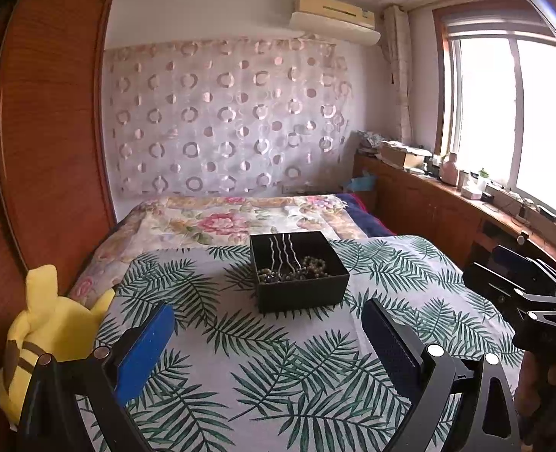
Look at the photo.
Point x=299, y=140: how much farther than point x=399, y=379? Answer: 205 cm.
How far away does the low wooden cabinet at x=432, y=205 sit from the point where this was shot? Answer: 137 cm.
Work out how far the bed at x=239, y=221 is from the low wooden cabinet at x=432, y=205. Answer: 129 cm.
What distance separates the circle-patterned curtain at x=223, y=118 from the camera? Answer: 189 cm.
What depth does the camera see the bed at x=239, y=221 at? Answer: 125 cm.
